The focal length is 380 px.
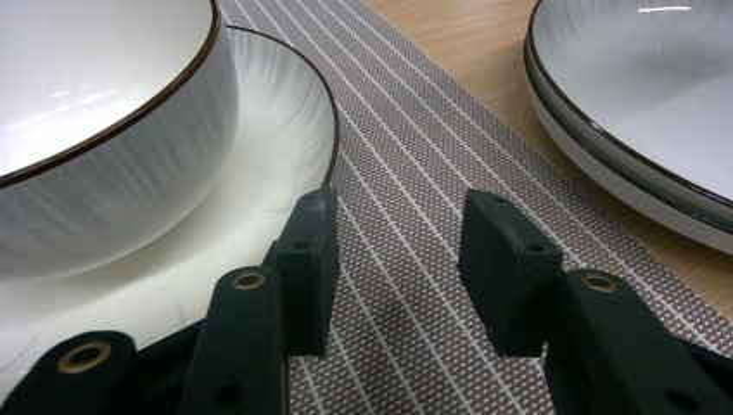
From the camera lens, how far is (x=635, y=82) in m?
0.177

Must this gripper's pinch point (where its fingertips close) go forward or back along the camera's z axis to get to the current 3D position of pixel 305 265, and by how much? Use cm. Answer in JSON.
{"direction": "back", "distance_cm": 4.4}

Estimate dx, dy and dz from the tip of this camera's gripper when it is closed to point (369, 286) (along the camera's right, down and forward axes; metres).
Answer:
(-0.009, 0.020, 0.019)

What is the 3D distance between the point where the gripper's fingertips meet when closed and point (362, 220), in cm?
3.8

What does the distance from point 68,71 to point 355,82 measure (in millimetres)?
126

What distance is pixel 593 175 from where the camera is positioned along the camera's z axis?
132mm

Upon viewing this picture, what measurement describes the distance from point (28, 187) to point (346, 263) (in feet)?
0.301

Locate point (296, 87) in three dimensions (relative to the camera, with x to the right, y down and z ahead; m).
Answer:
(-0.032, -0.055, 0.169)

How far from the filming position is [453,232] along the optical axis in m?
0.144

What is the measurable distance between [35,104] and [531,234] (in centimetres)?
17.4

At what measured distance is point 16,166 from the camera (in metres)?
0.132

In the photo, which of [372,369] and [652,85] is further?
[652,85]

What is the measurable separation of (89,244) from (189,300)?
0.134 ft

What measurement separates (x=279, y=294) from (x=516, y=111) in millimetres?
164

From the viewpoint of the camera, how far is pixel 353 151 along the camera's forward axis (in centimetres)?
17.3

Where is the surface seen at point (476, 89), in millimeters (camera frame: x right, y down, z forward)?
(58, -63, 198)

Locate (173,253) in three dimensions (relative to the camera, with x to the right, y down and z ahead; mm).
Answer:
(-72, 17, 140)

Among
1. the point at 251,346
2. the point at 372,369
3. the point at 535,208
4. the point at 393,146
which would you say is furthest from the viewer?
the point at 393,146

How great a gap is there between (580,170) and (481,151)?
4.2 cm

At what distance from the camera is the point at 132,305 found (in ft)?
0.413

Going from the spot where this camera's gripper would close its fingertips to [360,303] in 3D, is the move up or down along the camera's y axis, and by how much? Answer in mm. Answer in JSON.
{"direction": "down", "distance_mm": 25}

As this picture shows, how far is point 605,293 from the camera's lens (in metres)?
0.065

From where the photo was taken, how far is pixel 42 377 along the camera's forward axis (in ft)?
0.159

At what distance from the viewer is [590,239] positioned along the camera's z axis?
14.0cm

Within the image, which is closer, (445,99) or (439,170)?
(439,170)

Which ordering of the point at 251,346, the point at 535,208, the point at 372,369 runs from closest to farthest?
the point at 251,346 < the point at 372,369 < the point at 535,208

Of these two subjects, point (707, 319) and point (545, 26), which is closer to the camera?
point (707, 319)
